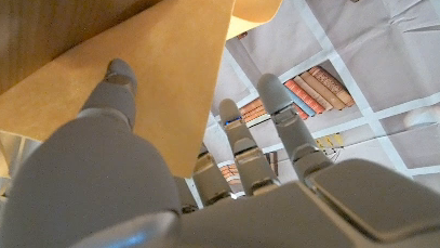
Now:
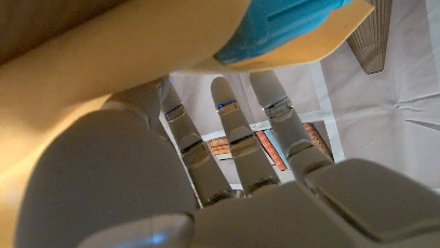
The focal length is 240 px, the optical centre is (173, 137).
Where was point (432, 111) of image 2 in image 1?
[426, 14]
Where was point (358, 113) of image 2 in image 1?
[358, 41]
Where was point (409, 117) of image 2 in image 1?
[406, 28]
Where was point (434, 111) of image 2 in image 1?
[427, 13]
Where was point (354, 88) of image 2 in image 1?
[347, 19]
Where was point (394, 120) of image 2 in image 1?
[393, 36]
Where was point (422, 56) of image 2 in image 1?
out of view
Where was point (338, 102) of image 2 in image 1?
[337, 37]
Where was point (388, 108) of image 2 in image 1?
[384, 27]
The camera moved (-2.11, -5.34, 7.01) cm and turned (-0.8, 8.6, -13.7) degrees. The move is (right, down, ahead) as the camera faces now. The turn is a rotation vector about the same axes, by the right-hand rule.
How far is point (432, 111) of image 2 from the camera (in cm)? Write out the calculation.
In image 1: (426, 14)
Lens distortion: small, but non-square pixels can throw off triangulation
Estimated depth ≈ 35.4 cm
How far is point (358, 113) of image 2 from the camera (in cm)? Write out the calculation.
In image 1: (358, 41)
Lens distortion: small, but non-square pixels can throw off triangulation
Estimated depth ≈ 41.6 cm
